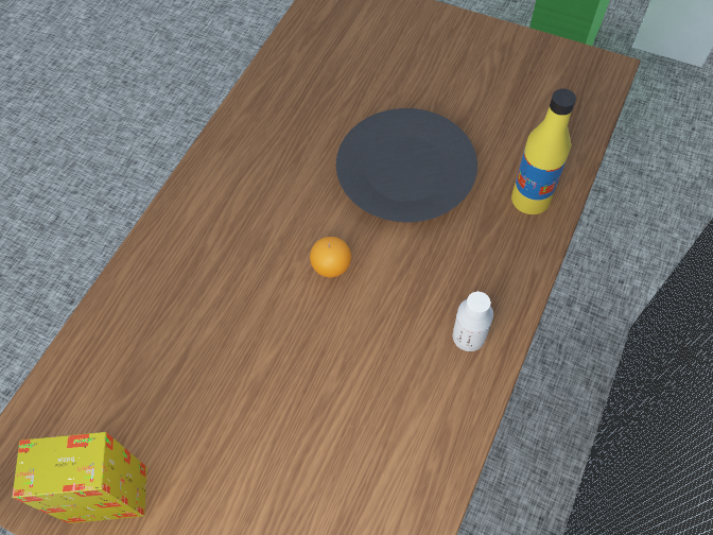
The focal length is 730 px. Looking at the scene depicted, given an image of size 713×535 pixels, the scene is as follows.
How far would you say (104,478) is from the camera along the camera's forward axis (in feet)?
2.60

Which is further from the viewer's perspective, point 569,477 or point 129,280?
point 569,477

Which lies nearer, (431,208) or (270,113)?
(431,208)

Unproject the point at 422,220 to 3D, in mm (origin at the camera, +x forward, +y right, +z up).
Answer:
(1109, 101, 72)

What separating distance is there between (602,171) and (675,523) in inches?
58.39

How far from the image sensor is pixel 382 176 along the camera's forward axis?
45.93 inches

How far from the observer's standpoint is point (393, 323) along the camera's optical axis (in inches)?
41.25

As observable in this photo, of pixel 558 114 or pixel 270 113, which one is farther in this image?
pixel 270 113

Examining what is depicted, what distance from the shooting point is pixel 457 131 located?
119.0 cm

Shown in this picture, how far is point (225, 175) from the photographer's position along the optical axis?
1.18 meters

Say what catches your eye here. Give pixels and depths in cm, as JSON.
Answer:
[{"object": "plate", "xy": [406, 165], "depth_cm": 117.6}, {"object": "bottle", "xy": [472, 322], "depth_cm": 95.1}, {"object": "box", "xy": [80, 478], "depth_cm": 78.5}]

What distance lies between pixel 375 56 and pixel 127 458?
802 mm

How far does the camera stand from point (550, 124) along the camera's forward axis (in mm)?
972

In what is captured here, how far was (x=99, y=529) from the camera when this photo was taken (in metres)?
0.92

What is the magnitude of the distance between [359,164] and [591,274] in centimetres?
116.5

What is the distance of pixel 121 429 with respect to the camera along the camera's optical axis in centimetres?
98.2

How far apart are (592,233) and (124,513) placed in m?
1.67

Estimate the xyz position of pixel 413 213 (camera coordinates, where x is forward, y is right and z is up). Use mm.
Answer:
(1120, 87, 83)
